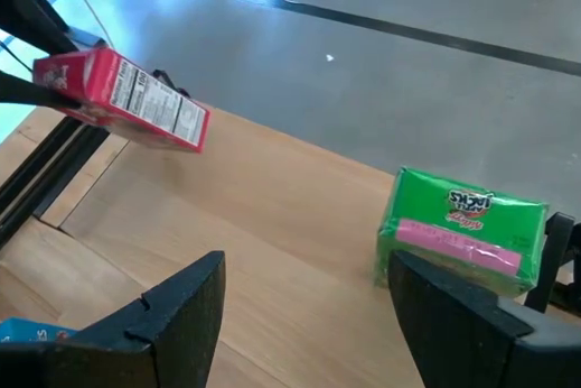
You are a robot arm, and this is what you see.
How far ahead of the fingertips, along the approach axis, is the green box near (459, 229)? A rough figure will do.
Roughly 6 centimetres.
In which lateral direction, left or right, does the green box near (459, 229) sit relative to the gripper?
Right.
